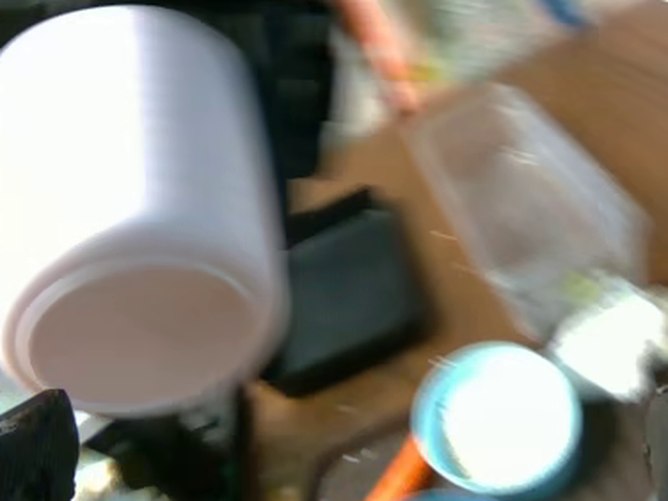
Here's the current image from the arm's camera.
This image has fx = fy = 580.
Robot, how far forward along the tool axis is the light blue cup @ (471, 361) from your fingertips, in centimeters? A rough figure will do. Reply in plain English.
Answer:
The approach-axis offset between the TCP and the light blue cup @ (471, 361) is 33 centimeters.
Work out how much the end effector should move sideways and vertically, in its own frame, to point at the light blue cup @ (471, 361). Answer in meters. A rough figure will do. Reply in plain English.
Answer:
The in-plane displacement from the gripper axis to the light blue cup @ (471, 361) amounts to 0.09 meters to the right and 0.24 meters down.
